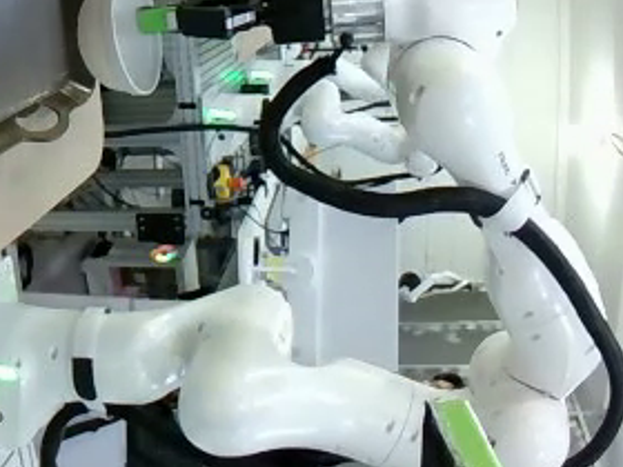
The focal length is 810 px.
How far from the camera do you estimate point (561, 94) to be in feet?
14.745

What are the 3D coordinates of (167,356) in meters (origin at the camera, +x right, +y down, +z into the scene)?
(-0.154, 0.137, 0.871)

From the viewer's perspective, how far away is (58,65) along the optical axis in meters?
0.843

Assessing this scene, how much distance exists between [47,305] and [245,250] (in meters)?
1.135

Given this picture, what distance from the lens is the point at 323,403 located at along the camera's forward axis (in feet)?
2.755

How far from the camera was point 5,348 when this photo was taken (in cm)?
87.8

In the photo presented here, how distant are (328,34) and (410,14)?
0.258ft

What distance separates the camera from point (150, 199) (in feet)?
8.105

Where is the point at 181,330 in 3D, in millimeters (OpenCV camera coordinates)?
(-141, 108, 882)

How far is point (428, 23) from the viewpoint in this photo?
0.725 m

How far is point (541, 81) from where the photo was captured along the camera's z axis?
4472 millimetres

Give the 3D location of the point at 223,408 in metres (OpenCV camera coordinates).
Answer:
(-0.085, 0.177, 0.802)

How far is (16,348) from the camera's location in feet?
2.880

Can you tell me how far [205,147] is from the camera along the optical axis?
2.210 meters
